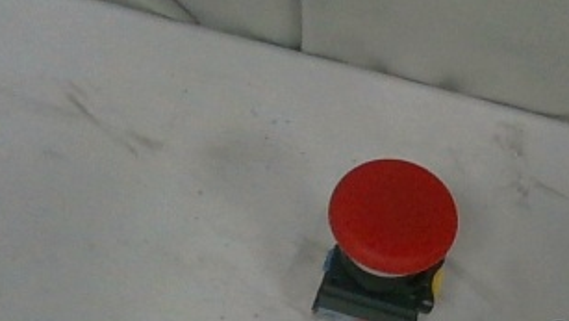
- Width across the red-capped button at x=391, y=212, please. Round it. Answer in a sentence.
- A grasp on the red-capped button at x=391, y=212 requires a jaw opening of about 4cm.
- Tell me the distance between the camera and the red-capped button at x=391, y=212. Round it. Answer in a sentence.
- Measured from the camera, the red-capped button at x=391, y=212 is 21cm away.
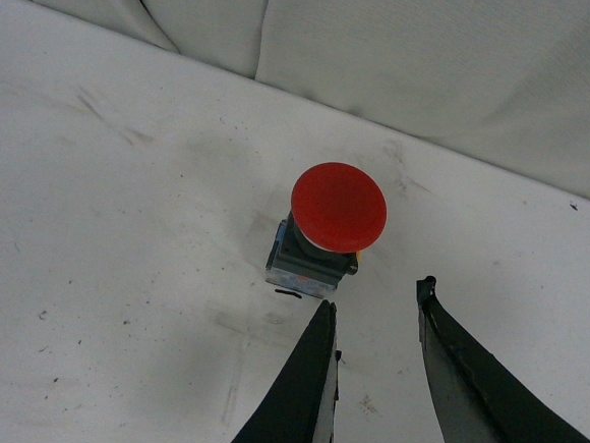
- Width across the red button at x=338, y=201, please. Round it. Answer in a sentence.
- A grasp on the red button at x=338, y=201 requires a jaw opening of about 4cm.
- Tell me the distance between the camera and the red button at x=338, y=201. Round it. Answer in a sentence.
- Measured from the camera, the red button at x=338, y=201 is 15cm away.
